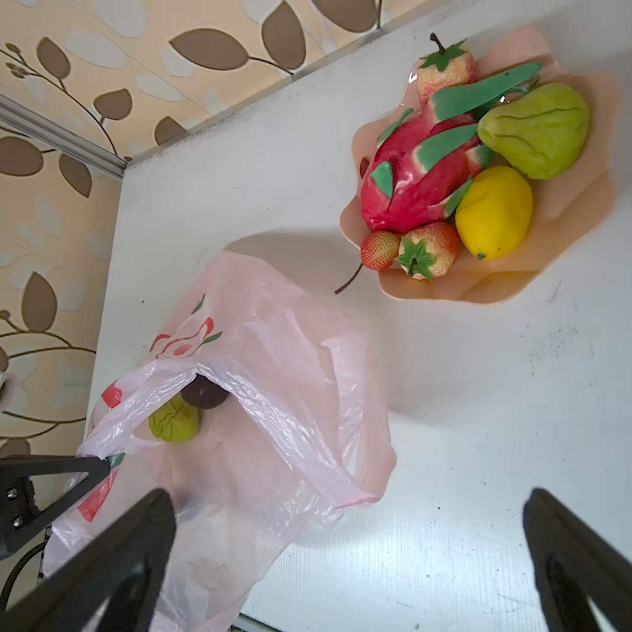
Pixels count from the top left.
**Question:** Judged from the camera's view, is the sentence 'the yellow lemon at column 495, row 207 is not on the gripper's right' true or false? Return JSON.
**Answer:** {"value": "false"}

**Question:** After a vertical cut through the gripper's center, which piece, right or left, should I keep to get rid of the yellow lemon? Return JSON.
**Answer:** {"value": "left"}

